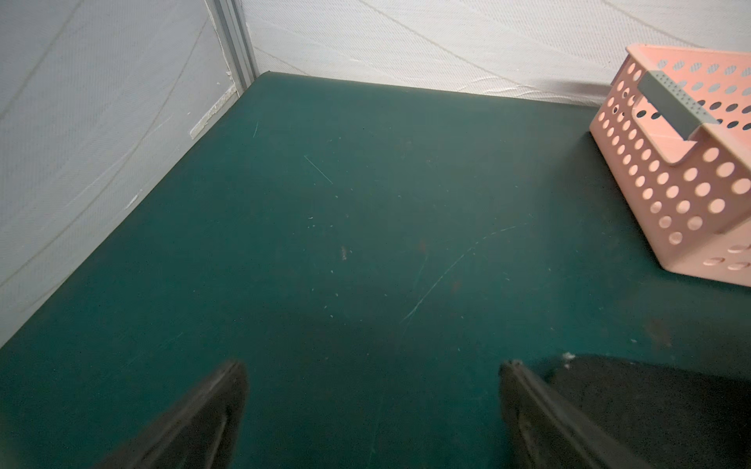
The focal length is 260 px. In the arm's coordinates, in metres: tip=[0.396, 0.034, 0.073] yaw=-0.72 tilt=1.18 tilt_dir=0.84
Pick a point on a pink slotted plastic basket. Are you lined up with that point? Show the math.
Pink slotted plastic basket: at (653, 163)
Going straight down, the gripper lands at: (369, 406)
Offset right in the image: about 0.224 m
Offset up in the image: about 0.147 m
Image right, in the arm's axes = (cos(yaw), sin(yaw)) = (cos(-0.72), sin(-0.72)) = (0.752, -0.659)
Image up, in the arm's axes = (-sin(yaw), cos(yaw)) = (0.659, 0.752)
Move = offset right * image right + offset up * image up = 0.224 * (0.752, -0.659) + 0.147 * (0.659, 0.752) = (0.265, -0.037) m
New position = tip + move = (0.396, 0.034) + (0.265, -0.037) = (0.661, -0.003) m
Distance to move = sqrt(0.265^2 + (-0.037)^2) = 0.268 m
Lined up (within 0.02 m)? 0.268 >= 0.02, so no
